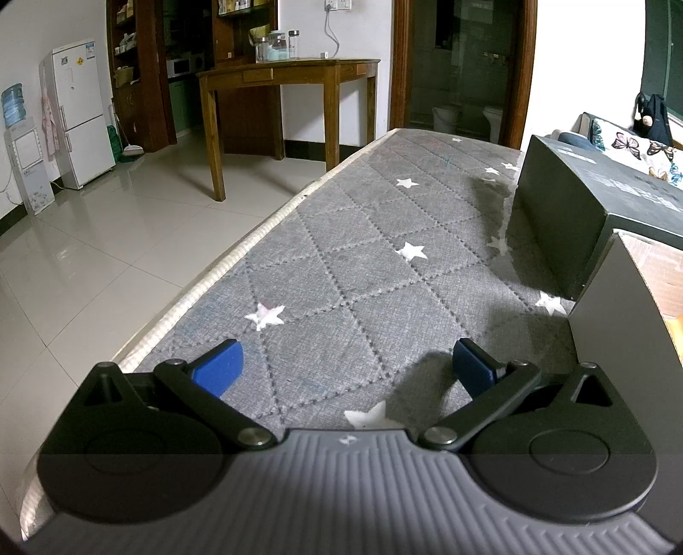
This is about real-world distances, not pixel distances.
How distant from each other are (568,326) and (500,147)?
40.8cm

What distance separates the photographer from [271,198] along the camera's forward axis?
1.812 m

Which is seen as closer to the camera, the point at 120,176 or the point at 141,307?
the point at 141,307

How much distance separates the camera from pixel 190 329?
0.551 ft

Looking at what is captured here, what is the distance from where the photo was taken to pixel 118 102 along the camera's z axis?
2.567 metres

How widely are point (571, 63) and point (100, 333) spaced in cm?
274.4

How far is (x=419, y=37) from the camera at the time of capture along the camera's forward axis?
10.533ft

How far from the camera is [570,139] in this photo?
49.07 inches

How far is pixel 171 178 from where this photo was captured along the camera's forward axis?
6.994 feet

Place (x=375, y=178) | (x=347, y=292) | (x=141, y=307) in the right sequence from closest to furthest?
(x=347, y=292) < (x=375, y=178) < (x=141, y=307)

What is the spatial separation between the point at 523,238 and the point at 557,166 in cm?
7.3

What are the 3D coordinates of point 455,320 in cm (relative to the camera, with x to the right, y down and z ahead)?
(6.3, 3.3, 17.6)

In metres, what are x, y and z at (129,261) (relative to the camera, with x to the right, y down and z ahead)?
(-1.076, -0.012, 1.300)

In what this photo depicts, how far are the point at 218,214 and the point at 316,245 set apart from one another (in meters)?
1.592

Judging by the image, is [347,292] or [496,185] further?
[496,185]

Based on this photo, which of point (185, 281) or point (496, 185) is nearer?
point (496, 185)

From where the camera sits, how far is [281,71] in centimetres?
120.6

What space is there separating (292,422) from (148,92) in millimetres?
3611

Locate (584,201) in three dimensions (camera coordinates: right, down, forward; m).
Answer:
(0.165, -0.044, 0.174)

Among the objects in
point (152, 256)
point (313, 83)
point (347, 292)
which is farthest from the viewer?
point (152, 256)

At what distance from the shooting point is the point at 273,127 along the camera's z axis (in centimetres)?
226.2

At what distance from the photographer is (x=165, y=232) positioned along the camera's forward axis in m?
1.505

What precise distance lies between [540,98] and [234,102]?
2285mm
